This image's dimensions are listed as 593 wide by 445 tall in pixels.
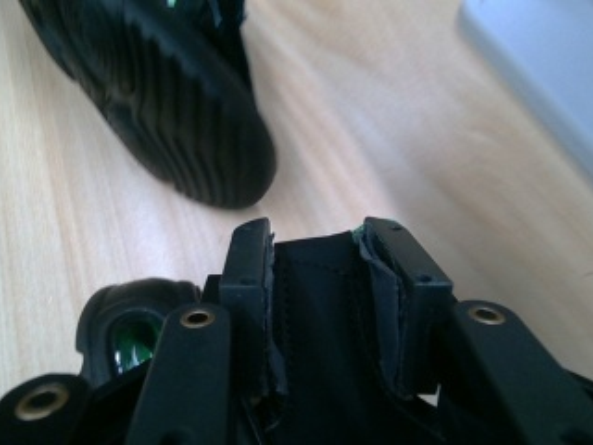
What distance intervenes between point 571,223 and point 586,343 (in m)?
0.048

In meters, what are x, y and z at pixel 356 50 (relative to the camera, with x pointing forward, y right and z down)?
(0.212, 0.032, -0.090)

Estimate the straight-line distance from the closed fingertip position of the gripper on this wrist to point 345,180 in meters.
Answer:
0.077

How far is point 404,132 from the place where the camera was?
0.191 metres

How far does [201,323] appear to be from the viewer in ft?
0.224

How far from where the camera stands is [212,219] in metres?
0.180

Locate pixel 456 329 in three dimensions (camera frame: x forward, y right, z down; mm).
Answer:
(68, 27, 18)

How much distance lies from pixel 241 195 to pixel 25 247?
4.26 inches

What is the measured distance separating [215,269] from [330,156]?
7.4 cm

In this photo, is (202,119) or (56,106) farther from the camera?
(56,106)

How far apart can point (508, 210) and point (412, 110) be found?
64 mm

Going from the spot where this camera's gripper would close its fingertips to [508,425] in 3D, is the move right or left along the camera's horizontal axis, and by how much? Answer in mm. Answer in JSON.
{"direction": "right", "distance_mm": 21}

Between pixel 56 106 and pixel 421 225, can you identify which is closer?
pixel 421 225

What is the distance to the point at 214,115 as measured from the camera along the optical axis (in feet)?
0.420

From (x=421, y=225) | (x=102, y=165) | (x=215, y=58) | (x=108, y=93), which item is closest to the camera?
(x=215, y=58)

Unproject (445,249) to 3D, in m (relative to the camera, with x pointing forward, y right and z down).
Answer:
(0.168, 0.061, 0.011)

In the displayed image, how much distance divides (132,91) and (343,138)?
0.317 feet

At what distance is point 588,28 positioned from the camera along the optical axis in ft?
0.643

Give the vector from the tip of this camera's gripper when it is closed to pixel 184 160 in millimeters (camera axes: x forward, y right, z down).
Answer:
(40, -48, -30)

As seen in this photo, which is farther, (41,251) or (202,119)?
(41,251)

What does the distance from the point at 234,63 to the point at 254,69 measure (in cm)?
7.0

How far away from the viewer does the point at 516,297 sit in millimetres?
159

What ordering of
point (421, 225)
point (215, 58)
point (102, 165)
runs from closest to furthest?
point (215, 58), point (421, 225), point (102, 165)

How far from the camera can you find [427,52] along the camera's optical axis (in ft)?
0.684

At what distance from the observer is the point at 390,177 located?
182 mm

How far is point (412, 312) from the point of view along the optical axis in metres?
0.075

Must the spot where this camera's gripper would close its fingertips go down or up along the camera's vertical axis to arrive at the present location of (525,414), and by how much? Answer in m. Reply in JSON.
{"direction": "down", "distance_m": 0.017}
